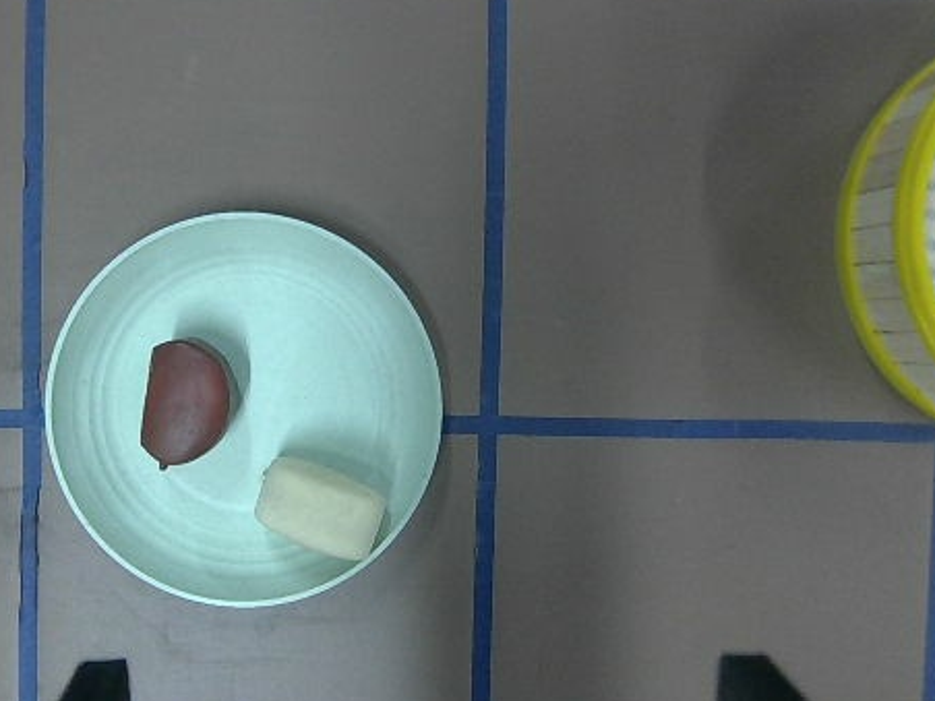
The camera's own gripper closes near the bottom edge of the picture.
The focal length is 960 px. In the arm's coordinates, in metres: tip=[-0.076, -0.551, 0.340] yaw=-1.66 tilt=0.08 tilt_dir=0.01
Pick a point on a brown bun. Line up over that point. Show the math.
Brown bun: pixel (187, 406)
Where the gripper would land: (372, 425)
Error right in the picture ≈ -0.091 m
Error up in the picture ≈ 0.016 m
Picture right, in the arm's axes = (cos(yaw), sin(yaw)) = (cos(-1.66), sin(-1.66)) = (-0.089, -0.996)
Picture up, in the arm's axes = (-sin(yaw), cos(yaw)) = (0.996, -0.089)
Move = error right * picture right + error up * picture up = -0.091 * (-0.089, -0.996) + 0.016 * (0.996, -0.089) = (0.024, 0.089) m
New position = tip + move = (-0.076, -0.551) + (0.024, 0.089) = (-0.052, -0.462) m
Distance to move = sqrt(0.024^2 + 0.089^2) = 0.092 m
Already lined up (within 0.02 m)? 0.092 >= 0.02, so no
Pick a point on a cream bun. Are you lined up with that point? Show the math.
Cream bun: pixel (321, 507)
Where the gripper would land: (372, 425)
Error right in the picture ≈ -0.026 m
Error up in the picture ≈ -0.033 m
Picture right, in the arm's axes = (cos(yaw), sin(yaw)) = (cos(-1.66), sin(-1.66)) = (-0.089, -0.996)
Picture up, in the arm's axes = (-sin(yaw), cos(yaw)) = (0.996, -0.089)
Move = error right * picture right + error up * picture up = -0.026 * (-0.089, -0.996) + (-0.033) * (0.996, -0.089) = (-0.031, 0.029) m
New position = tip + move = (-0.076, -0.551) + (-0.031, 0.029) = (-0.107, -0.522) m
Distance to move = sqrt((-0.031)^2 + 0.029^2) = 0.042 m
Lined up (within 0.02 m)? 0.042 >= 0.02, so no
